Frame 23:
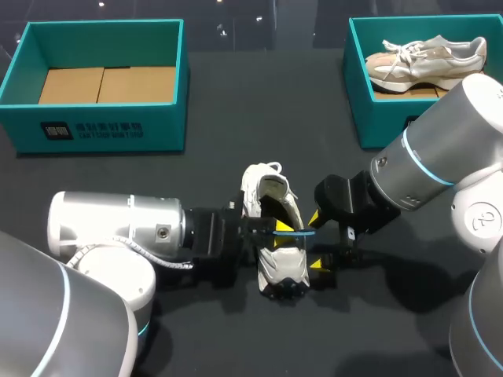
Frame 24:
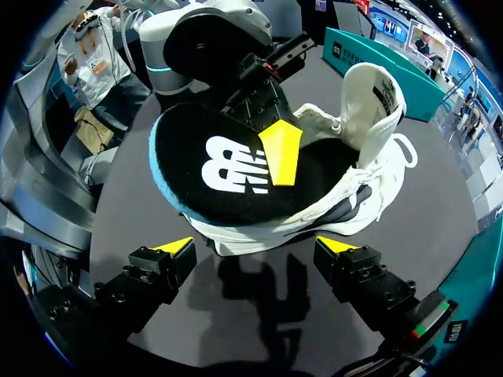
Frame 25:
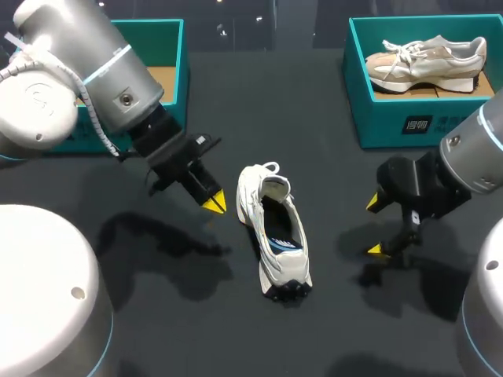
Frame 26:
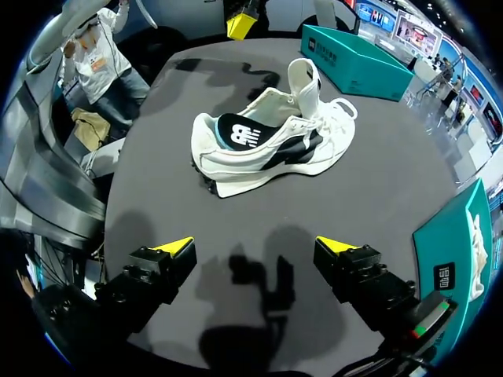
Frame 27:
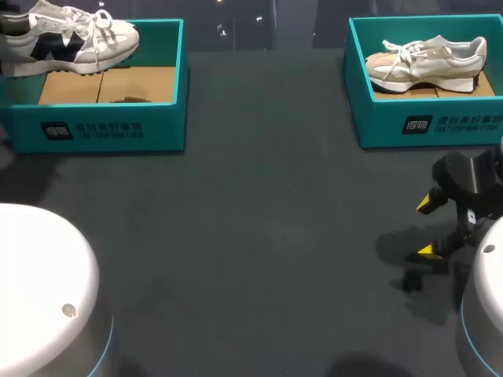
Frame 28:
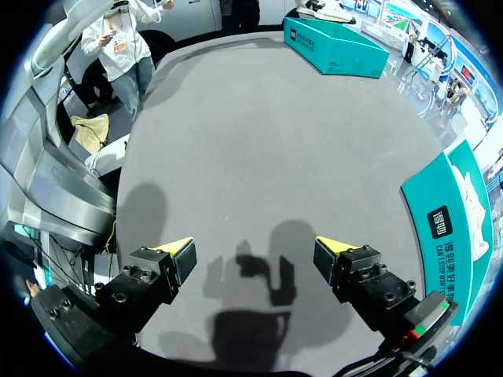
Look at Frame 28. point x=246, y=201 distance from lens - 27.0 cm.
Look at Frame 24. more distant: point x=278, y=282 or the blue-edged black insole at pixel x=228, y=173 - Point x=278, y=282.
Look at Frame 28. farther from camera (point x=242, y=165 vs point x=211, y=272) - Point x=242, y=165.
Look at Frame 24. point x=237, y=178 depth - 8.1 cm.
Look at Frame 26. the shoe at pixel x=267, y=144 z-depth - 18.7 cm.
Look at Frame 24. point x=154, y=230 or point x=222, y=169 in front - Point x=222, y=169.
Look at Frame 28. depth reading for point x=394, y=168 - 27.4 cm.
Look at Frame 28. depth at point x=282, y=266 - 22.2 cm.
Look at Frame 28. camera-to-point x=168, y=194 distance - 28.4 cm.
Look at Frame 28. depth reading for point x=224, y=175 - 29.3 cm.
